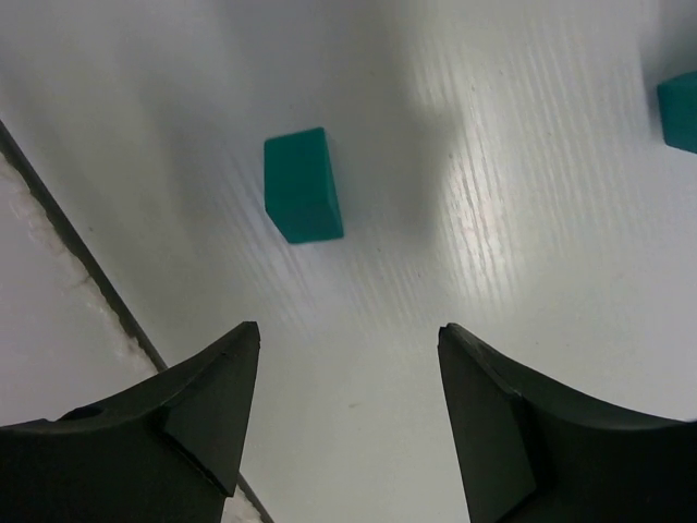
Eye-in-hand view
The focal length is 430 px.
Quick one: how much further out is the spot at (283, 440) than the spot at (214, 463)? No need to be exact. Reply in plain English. Seen from the camera, the spot at (283, 440) lies further off than the spot at (214, 463) by about 15 centimeters.
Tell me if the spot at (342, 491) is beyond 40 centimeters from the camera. No
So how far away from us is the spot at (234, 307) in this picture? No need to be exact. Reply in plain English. Along the camera's viewing axis, the spot at (234, 307) is 21 centimeters out.
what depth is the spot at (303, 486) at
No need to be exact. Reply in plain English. The spot at (303, 486) sits 26 centimeters from the camera.
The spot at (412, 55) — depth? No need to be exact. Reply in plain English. The camera is separated from the spot at (412, 55) by 16 centimeters.
